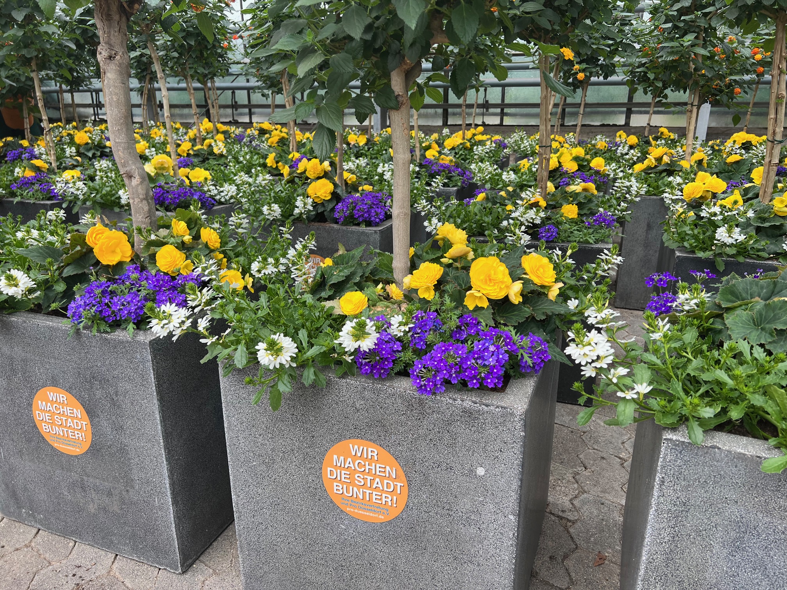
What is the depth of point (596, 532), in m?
2.08
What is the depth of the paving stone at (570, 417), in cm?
280.7
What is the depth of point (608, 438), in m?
2.63
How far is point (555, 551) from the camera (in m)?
1.95
